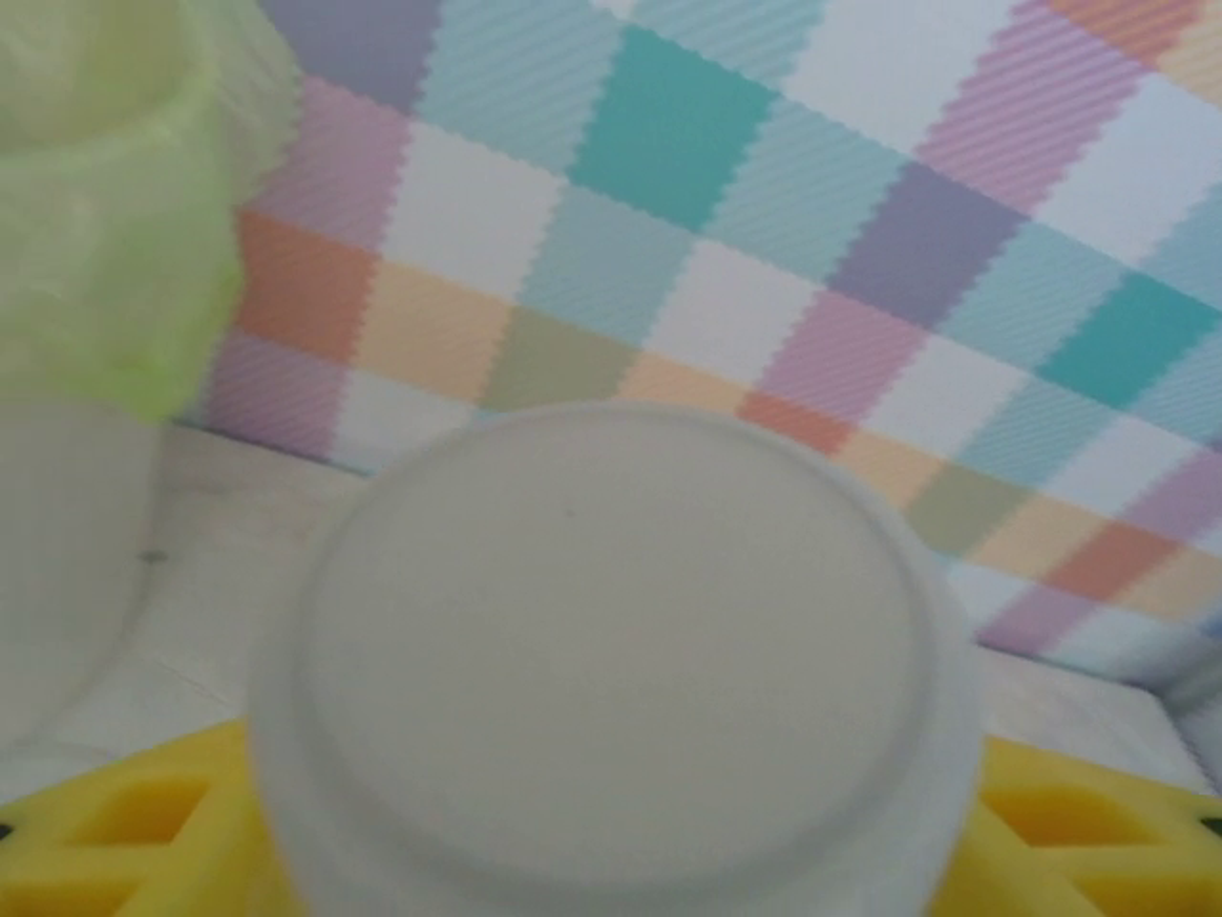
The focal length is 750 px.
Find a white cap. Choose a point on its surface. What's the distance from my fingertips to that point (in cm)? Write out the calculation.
Where the fingertips would meet: at (606, 744), depth ≈ 9.3 cm
White cap: at (608, 650), depth ≈ 6.2 cm
Ahead = object depth − fingertip depth = 6.2 − 9.3 = -3.1 cm
Right of the fingertips ≈ 0.0 cm
Down from the fingertips ≈ -1.9 cm
Total distance = √(ahead² + right² + down²) = √((-3.1)² + 0.0² + (-1.9)²) = 3.6 cm
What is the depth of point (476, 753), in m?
0.056
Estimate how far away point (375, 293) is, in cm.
47.1
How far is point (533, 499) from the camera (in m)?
0.075
